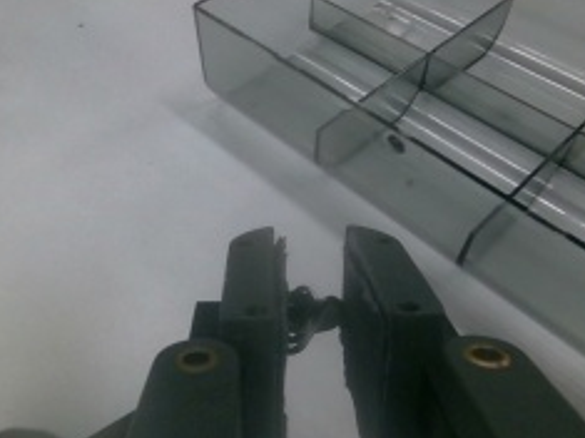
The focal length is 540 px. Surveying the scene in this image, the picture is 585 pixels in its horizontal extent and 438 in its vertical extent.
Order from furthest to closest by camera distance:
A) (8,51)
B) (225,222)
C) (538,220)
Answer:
(8,51) → (225,222) → (538,220)

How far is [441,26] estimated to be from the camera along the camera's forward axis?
258mm

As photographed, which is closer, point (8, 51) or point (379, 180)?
point (379, 180)

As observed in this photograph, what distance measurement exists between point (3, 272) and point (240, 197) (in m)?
0.083

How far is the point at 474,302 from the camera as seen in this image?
0.168 meters

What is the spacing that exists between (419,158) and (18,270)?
13.1cm

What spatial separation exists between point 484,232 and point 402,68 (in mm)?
95

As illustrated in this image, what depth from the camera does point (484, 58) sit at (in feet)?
0.799

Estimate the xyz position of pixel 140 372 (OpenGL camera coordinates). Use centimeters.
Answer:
(-4.4, -4.4, -15.1)

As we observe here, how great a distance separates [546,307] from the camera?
5.98 inches

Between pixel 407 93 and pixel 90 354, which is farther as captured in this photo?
pixel 407 93

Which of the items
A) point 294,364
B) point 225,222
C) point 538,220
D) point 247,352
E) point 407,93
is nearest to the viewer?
point 247,352

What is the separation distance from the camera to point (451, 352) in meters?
0.070

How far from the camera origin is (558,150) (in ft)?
0.578

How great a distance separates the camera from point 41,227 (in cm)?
18.3

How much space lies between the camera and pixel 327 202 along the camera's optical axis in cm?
19.2

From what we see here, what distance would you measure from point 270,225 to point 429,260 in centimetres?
5.4

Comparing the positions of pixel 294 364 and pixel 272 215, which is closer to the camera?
pixel 294 364

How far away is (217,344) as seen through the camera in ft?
0.236

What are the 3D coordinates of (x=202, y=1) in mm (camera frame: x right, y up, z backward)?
(-31, 76, -190)

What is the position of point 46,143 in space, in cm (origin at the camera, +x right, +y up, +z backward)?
(-9.7, 3.0, -21.0)

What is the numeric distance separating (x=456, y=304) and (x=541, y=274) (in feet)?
0.097

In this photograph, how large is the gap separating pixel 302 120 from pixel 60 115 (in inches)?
4.20
